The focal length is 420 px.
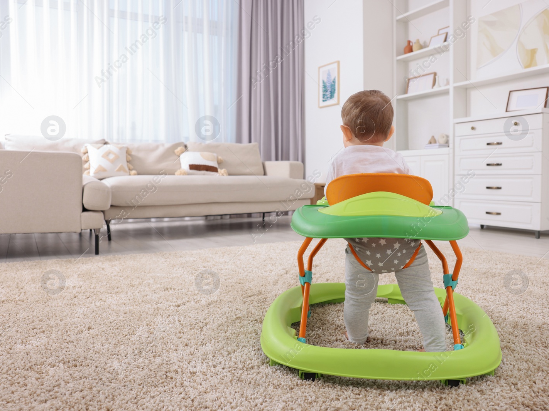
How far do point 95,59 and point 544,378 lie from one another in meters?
4.26

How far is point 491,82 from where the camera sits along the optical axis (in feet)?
11.5

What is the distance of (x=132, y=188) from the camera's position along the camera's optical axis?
2.87m

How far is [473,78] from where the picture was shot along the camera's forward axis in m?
3.68

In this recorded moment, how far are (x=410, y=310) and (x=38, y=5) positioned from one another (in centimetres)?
413

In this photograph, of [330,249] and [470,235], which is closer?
[330,249]

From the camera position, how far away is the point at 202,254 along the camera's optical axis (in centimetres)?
237

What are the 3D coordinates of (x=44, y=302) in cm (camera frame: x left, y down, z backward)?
(79, 33, -147)

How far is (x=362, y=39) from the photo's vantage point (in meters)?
4.18

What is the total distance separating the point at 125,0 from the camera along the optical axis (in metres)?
4.16

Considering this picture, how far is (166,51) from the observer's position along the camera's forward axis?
4.34 metres

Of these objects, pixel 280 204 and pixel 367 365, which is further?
pixel 280 204

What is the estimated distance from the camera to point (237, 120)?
473cm

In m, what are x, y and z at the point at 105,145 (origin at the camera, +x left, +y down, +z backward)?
(1.38, -0.49, -3.49)

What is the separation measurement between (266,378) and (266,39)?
452 cm

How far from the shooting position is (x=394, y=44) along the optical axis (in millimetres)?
4368

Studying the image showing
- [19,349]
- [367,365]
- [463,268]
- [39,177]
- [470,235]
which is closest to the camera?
[367,365]

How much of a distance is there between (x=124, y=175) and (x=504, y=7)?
3357 millimetres

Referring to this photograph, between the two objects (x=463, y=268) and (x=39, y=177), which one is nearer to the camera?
(x=463, y=268)

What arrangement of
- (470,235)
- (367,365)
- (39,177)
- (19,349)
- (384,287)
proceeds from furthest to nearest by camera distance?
(470,235), (39,177), (384,287), (19,349), (367,365)

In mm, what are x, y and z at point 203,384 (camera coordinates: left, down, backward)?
(146, 369, -872)

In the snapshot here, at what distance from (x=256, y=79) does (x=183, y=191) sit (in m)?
2.23

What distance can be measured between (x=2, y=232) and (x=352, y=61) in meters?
3.47
